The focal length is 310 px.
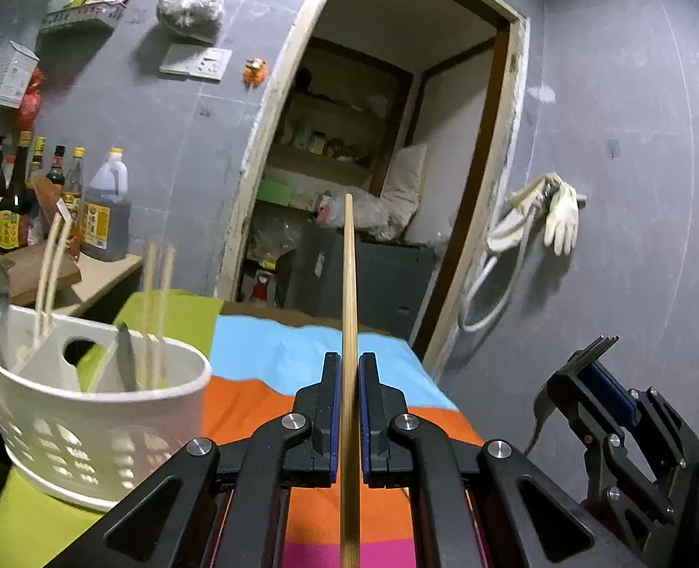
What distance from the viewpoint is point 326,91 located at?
1.789 metres

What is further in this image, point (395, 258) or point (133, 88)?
point (395, 258)

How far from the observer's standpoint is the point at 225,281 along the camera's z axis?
2.397ft

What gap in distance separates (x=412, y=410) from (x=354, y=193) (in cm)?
113.5

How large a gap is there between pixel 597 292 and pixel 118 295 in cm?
122.6

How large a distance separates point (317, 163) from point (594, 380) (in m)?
2.050

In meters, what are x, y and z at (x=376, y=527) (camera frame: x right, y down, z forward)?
(0.023, 0.204, 0.194)

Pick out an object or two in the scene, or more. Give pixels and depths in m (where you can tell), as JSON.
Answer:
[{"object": "open doorway", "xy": [394, 172], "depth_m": 1.751}, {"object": "white perforated utensil basket", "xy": [96, 410]}, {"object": "single wooden chopstick", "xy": [349, 296], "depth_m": 0.141}]

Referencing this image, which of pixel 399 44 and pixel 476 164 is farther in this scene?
pixel 399 44

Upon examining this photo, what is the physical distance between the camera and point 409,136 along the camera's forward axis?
1843 millimetres

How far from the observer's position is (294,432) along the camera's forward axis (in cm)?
7.4

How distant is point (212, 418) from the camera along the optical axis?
25.8cm

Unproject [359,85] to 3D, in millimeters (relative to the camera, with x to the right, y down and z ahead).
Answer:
(72, -1400, 1826)

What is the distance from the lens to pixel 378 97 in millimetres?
1856

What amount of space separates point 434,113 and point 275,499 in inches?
75.77

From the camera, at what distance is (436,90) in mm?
1573

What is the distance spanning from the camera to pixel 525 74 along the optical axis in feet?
2.517

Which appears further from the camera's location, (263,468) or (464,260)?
(464,260)
